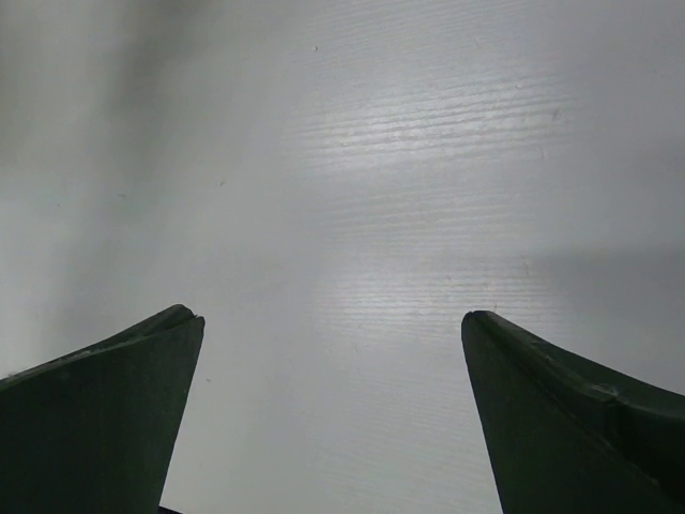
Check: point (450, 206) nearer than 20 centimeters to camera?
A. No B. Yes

A.

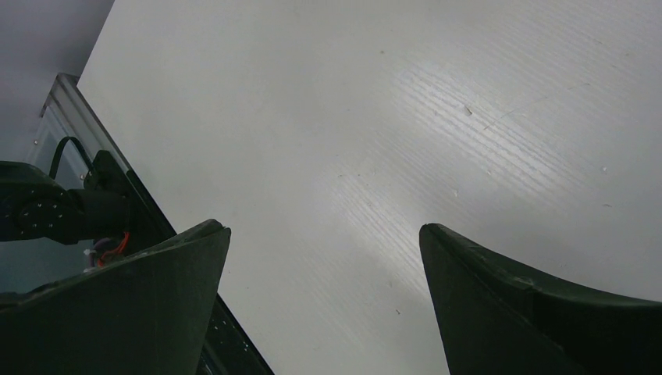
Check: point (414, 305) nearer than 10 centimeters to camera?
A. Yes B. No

B.

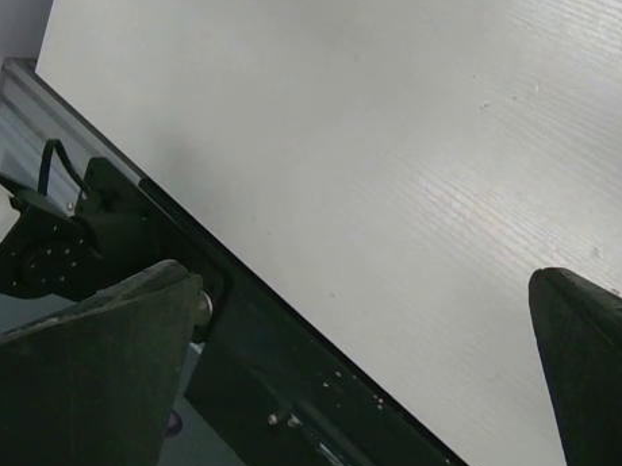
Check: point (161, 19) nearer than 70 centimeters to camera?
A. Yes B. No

A.

